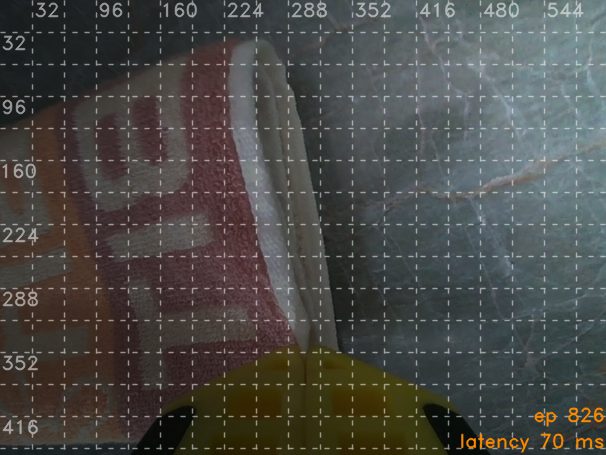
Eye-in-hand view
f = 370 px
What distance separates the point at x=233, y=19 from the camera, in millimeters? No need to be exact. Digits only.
114
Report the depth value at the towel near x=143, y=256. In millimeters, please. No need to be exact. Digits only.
110
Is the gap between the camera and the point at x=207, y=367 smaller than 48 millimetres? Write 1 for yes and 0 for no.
0
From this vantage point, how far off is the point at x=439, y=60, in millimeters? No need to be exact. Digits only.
99
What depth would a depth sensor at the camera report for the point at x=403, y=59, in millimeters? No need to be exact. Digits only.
102
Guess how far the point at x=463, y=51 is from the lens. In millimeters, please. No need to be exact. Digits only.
97
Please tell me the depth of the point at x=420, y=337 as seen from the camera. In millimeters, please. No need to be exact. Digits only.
115
